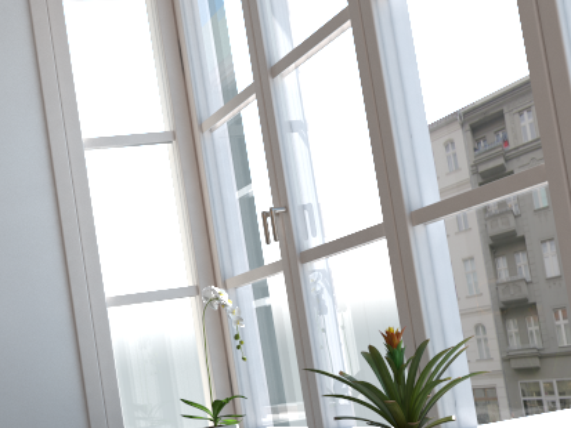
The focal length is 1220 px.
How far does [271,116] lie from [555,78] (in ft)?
4.53

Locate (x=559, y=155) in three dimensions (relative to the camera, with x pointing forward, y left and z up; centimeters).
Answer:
(220, -49, 10)

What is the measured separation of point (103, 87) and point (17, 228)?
28.2 metres

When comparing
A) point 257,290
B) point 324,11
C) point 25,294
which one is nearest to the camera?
point 25,294

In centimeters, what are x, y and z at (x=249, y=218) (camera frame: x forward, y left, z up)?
(3508, 104, -15)

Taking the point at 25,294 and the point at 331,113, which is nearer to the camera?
the point at 25,294

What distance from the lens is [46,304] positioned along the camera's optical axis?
3891 mm

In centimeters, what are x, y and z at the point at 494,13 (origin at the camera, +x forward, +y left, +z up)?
(2602, -437, 421)

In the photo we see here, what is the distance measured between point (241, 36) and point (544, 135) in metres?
25.4

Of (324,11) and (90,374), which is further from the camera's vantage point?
(324,11)

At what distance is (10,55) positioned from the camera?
398cm

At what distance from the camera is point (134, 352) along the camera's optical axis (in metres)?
31.1

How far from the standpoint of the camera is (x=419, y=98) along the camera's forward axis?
113ft

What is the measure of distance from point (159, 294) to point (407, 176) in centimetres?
1531

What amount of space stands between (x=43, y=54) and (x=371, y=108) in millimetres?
1531

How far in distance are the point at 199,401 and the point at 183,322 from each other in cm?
210

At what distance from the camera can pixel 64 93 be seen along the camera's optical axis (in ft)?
13.2

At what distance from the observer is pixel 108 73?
104 ft

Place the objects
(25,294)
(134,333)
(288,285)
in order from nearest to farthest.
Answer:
(288,285) → (25,294) → (134,333)

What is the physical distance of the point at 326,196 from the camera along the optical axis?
2723 centimetres

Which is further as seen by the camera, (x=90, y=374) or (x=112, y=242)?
(x=112, y=242)

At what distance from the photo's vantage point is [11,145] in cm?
393

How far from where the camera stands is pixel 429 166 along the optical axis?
3440 centimetres
